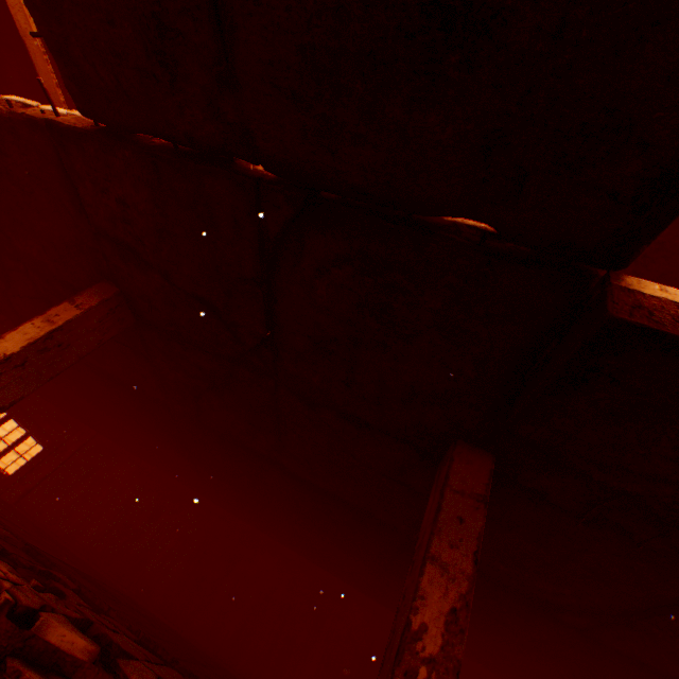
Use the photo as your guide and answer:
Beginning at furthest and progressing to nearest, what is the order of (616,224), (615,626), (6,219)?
(6,219), (615,626), (616,224)

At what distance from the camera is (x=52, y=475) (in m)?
10.2

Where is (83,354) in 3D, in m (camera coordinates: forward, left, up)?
(4.45, 3.36, -0.20)

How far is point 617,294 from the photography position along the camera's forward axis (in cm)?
183

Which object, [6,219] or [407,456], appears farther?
[6,219]

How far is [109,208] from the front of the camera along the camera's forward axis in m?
3.62

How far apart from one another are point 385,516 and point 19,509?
1062cm

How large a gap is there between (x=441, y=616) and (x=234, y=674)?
26.2 ft

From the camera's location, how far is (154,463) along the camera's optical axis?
34.4 feet

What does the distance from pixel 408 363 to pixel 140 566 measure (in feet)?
32.4

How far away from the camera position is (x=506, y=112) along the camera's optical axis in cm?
159

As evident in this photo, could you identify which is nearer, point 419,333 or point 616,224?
point 616,224

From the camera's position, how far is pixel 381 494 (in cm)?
496

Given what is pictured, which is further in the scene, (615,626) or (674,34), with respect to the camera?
(615,626)

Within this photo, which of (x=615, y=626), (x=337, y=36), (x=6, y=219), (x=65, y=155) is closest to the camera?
(x=337, y=36)

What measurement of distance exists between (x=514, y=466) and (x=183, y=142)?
4190 millimetres

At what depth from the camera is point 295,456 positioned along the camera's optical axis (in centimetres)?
552

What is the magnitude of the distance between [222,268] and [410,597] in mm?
3258

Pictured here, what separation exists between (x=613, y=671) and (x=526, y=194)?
7261 mm

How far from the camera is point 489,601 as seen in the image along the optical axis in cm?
553

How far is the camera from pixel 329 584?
8.87 meters

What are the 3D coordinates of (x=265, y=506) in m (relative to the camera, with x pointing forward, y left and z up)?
(7.95, 1.73, -3.91)

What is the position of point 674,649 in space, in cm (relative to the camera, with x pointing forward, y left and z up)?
(398, -393, -364)
